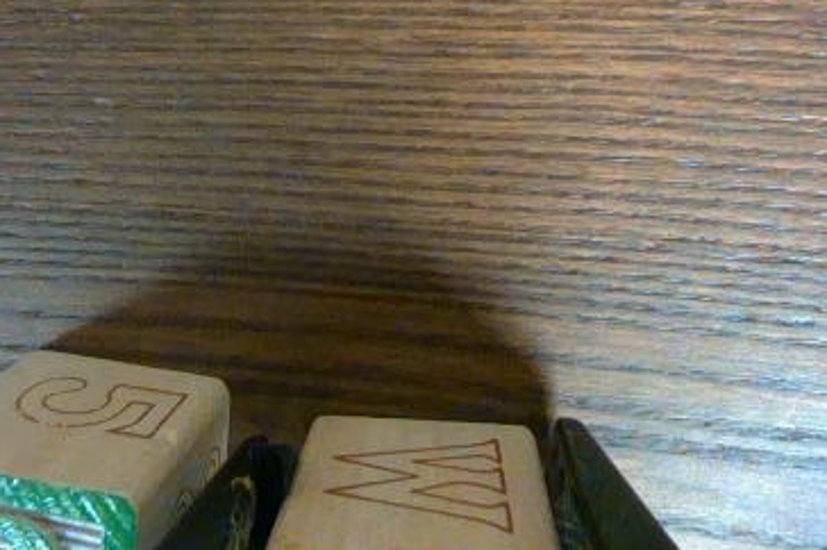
Q: State the distance between the gripper fingertips and the green-faced cube. (Unit: inches)
A: 1.7
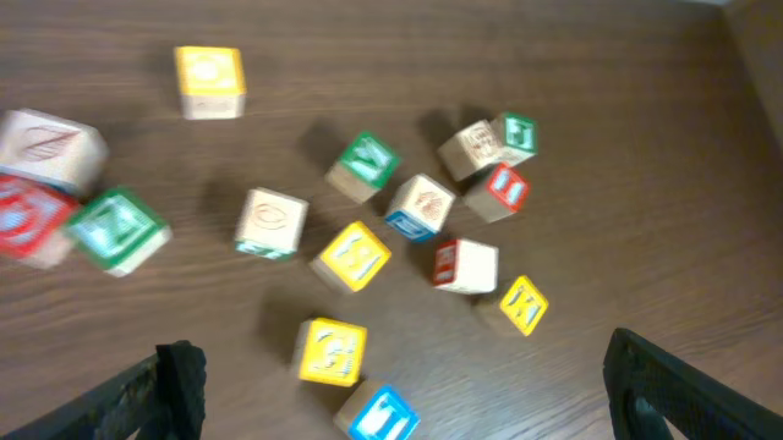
Q: State the distance between the gripper fingertips and the yellow cube at pixel 213,91. (Unit: inches)
A: 7.7
